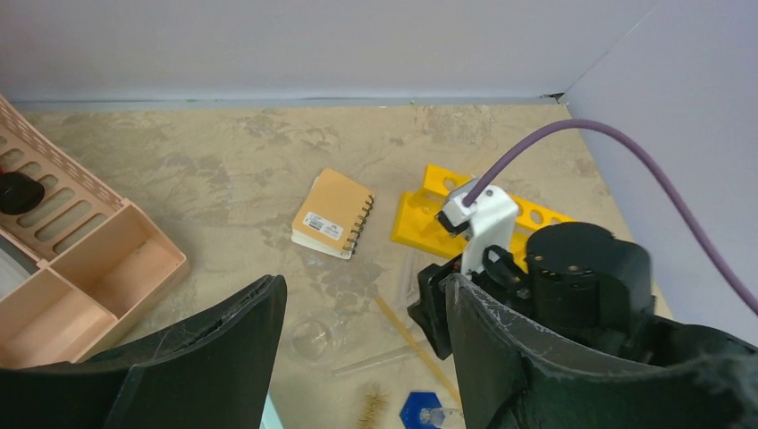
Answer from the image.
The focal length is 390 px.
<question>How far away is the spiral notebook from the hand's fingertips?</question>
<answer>It measures 360 mm.</answer>
